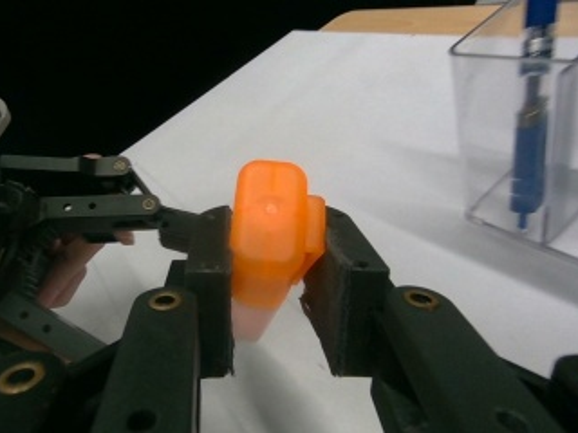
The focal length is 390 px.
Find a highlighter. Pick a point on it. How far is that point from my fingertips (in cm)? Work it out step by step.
Where the fingertips would meet: at (265, 238), depth ≈ 11.2 cm
Highlighter: at (268, 237), depth ≈ 8.2 cm
Forward = object depth − fingertip depth = 8.2 − 11.2 = -3.0 cm
Right of the fingertips ≈ -0.2 cm
Down from the fingertips ≈ -0.2 cm
Total distance = √(forward² + right² + down²) = √((-3.0)² + (-0.2)² + (-0.2)²) = 3.0 cm
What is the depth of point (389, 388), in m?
0.070
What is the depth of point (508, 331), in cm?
17.2
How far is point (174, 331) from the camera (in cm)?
6.3
